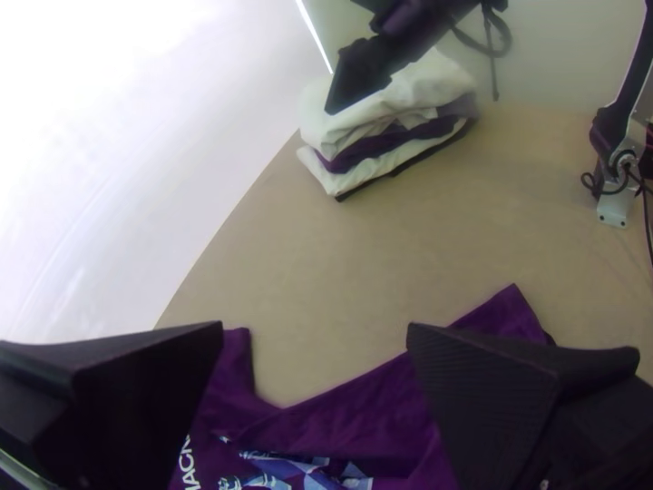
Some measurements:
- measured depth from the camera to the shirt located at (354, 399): 31.3 cm
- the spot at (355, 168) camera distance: 50.0 cm
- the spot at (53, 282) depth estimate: 41.0 cm
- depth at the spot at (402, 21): 22.2 cm
